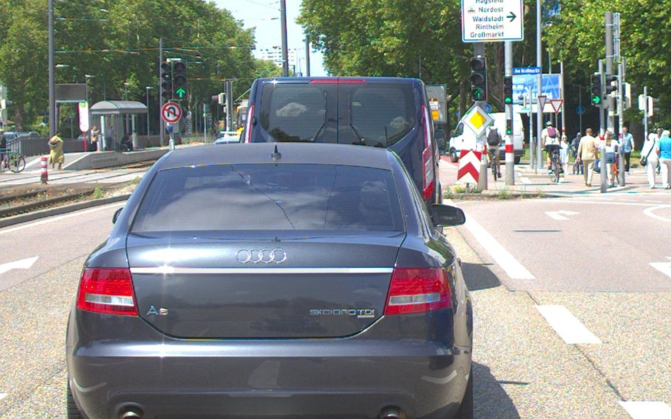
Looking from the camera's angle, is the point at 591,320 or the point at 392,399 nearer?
the point at 392,399

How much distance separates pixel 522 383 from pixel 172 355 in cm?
398

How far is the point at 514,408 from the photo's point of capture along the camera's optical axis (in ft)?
34.9

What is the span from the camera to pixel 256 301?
828 centimetres

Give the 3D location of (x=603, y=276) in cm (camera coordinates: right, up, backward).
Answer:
(274, -69, -2006)

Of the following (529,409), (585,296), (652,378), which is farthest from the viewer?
(585,296)

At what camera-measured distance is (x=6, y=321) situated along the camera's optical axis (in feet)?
50.5

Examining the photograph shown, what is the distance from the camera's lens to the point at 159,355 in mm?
8082

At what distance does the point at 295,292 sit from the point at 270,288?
0.11 metres

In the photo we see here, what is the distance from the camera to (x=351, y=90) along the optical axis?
58.2ft

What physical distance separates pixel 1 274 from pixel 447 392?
42.3 feet

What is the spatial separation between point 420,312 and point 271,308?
629mm

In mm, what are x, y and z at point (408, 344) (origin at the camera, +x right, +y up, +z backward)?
(304, -561, -8219)

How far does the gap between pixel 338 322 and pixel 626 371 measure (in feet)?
15.0

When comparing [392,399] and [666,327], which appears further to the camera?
[666,327]

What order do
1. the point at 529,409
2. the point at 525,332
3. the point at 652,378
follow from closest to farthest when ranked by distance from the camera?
the point at 529,409 → the point at 652,378 → the point at 525,332

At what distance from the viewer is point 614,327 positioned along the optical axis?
15071mm

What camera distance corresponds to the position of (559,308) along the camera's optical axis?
16.6 metres

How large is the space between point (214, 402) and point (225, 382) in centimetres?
10

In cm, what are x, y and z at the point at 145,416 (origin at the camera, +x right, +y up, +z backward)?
(-79, -86, -824)

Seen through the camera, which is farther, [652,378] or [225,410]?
[652,378]

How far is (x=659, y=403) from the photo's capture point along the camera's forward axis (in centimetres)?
1085

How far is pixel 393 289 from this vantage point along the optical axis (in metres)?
8.16
